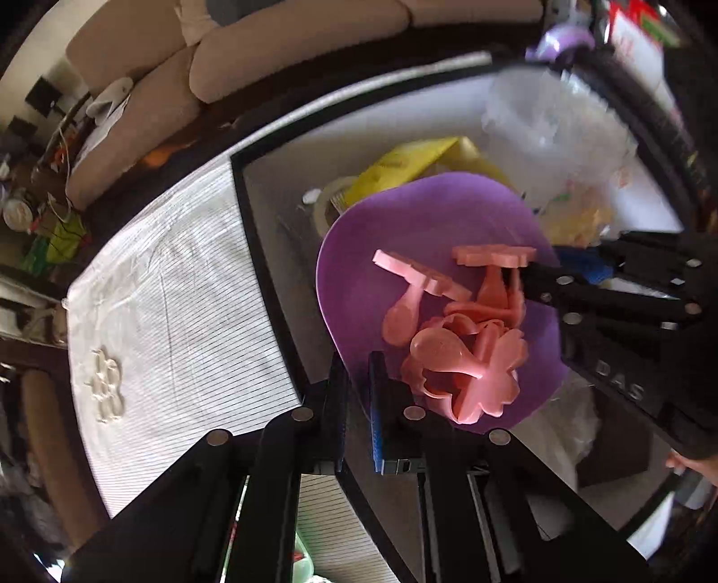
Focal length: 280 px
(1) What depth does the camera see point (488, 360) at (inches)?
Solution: That's 4.0 in.
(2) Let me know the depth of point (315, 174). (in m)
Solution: I'd estimate 0.173 m.
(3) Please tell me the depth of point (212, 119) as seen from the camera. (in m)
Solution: 0.611 m, roughly.
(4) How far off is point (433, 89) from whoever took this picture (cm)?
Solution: It's roughly 14.6 cm from the lens.
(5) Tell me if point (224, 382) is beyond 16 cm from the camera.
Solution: yes
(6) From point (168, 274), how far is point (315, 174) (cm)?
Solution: About 22.5 cm.
